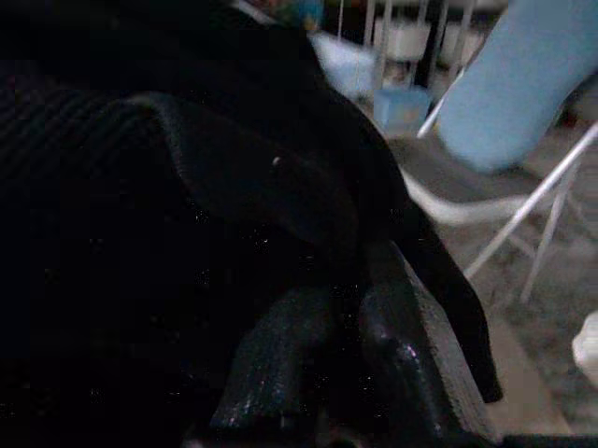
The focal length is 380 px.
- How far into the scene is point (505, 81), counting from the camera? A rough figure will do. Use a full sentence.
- The distance from the camera to point (505, 81) is 89 centimetres.
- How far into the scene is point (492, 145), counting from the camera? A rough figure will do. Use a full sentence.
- The distance from the camera to point (492, 145) is 90 centimetres.
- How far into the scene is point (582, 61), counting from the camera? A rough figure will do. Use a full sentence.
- The distance from the camera to point (582, 61) is 78 centimetres.
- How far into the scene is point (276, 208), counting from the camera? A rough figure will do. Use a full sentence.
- The distance from the camera to point (276, 208) is 7 centimetres.
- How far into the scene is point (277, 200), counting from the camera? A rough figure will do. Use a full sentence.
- The distance from the camera to point (277, 200) is 7 centimetres.
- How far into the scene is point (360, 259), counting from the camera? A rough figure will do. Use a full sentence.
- The distance from the camera to point (360, 259) is 7 centimetres.
